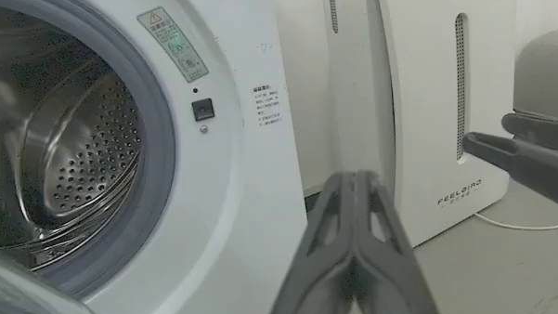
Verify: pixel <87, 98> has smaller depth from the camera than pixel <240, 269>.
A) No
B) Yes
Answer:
A
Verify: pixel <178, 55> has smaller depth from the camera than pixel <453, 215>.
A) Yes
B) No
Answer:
A
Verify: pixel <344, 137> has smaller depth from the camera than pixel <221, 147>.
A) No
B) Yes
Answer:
A
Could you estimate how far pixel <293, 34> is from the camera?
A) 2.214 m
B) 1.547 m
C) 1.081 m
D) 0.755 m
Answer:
C
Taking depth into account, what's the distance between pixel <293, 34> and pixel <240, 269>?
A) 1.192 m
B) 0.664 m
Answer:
B
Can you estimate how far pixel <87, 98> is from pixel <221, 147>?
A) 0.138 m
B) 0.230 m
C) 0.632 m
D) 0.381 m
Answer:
D
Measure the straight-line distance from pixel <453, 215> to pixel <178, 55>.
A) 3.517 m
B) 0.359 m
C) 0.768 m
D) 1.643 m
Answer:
C
